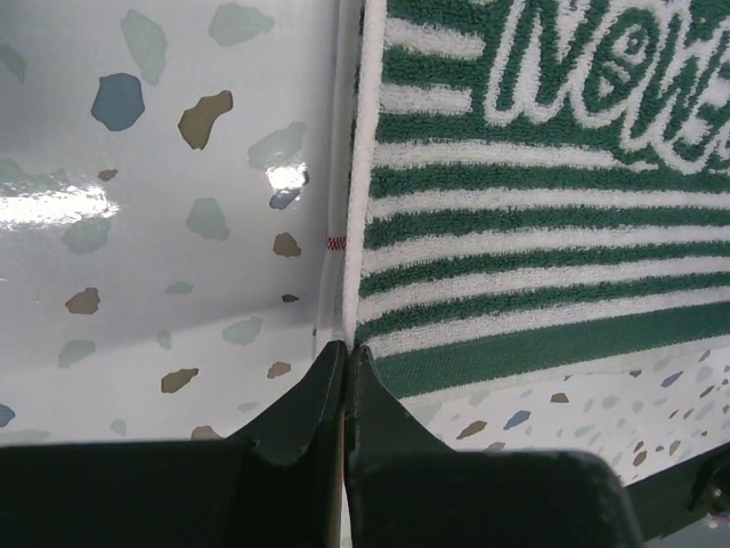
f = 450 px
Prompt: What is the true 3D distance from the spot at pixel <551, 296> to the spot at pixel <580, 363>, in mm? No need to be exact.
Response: Approx. 56 mm

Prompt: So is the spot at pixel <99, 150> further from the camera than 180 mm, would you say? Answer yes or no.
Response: No

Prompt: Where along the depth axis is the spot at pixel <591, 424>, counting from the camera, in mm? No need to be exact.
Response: Approx. 302 mm

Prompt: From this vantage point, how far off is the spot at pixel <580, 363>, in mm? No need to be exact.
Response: Approx. 240 mm

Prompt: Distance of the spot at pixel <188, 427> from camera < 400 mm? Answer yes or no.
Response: Yes

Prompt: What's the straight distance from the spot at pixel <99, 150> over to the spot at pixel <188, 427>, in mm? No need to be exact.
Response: Approx. 112 mm

